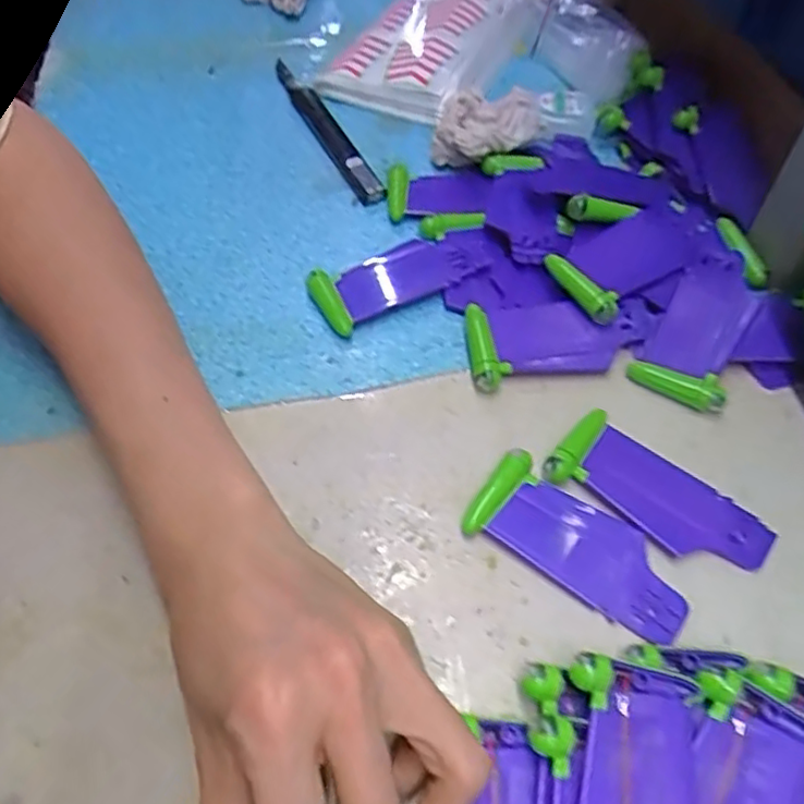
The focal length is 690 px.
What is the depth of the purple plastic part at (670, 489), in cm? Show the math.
Edge pixels: (563, 437), (754, 570)
True span across the view ≈ 9.6 cm
Apparent span = √((754 − 563)² + (570 − 437)²) = 233 px
Depth = focal length × true span ÷ apparent span = 690 × 9.6 ÷ 233 = 28.4 cm
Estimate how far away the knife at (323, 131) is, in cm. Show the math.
Edge pixels: (277, 59), (378, 202)
True span across the view ≈ 11.3 cm
Apparent span = √((378 − 277)² + (202 − 59)²) = 175 px
Depth = focal length × true span ÷ apparent span = 690 × 11.3 ÷ 175 = 44.6 cm
